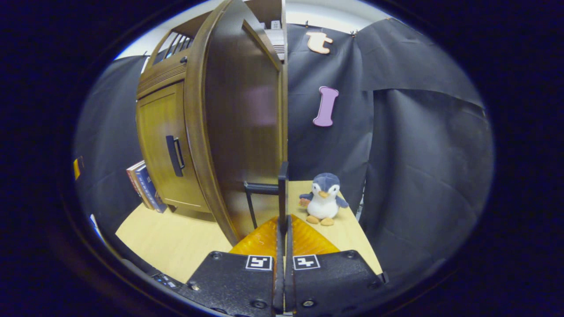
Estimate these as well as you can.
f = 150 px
Relative to the camera, the plush penguin at [323, 197] sits at a depth of 359 mm.
Of the spot at [324, 256] and the spot at [358, 81], the camera is closer to the spot at [324, 256].
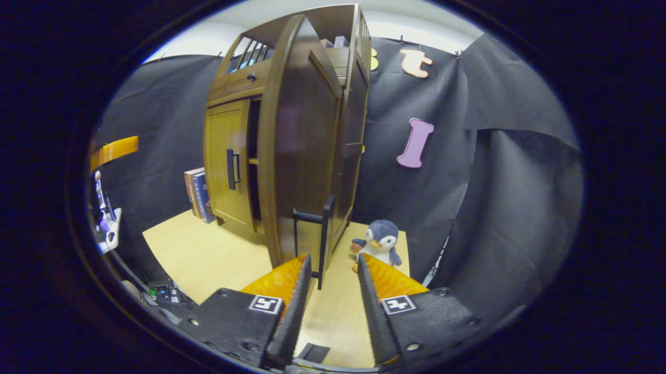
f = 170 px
Relative to the camera, the toy penguin at [379, 241] sits at a depth of 449 mm.
Of the spot at [208, 206] and the spot at [447, 211], the camera is closer to the spot at [208, 206].
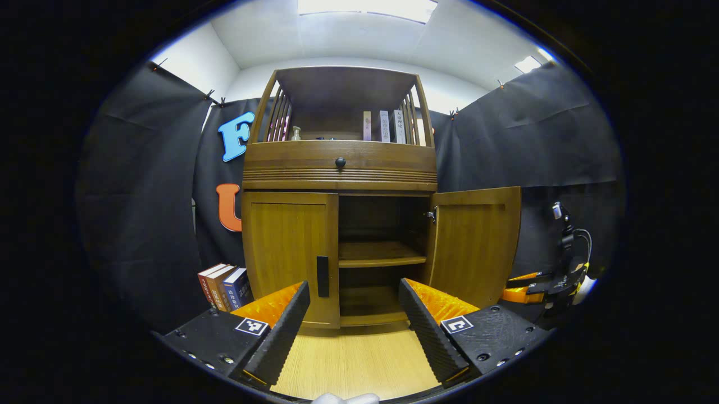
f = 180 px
Relative to the camera, the tall brown cabinet at [340, 168] sits at a depth of 439 mm.
Of the spot at [427, 101] and the inner shelf at [379, 253], the camera is closer to the inner shelf at [379, 253].
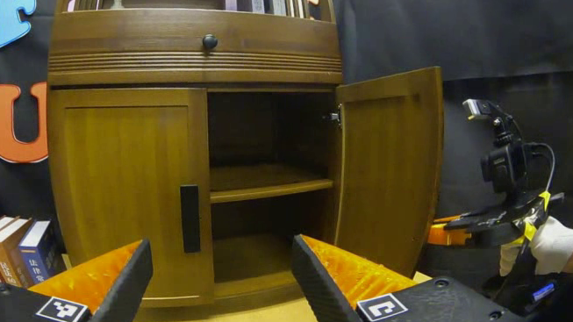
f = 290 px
Relative to the camera, the dark vertical handle at [189, 218] sits at a depth of 430 mm.
Of the brown wooden shoe cabinet at [194, 62] and the spot at [454, 90], the camera is closer to the brown wooden shoe cabinet at [194, 62].
